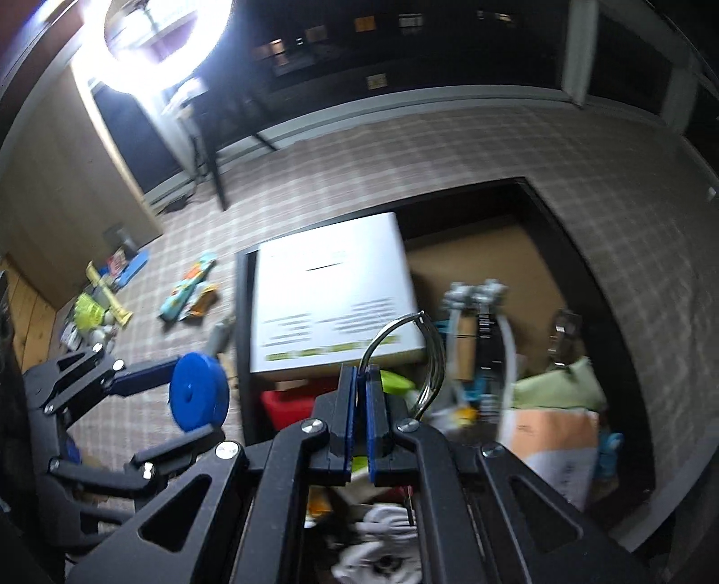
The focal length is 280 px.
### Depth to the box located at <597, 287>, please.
~177 millimeters.

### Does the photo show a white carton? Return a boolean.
True

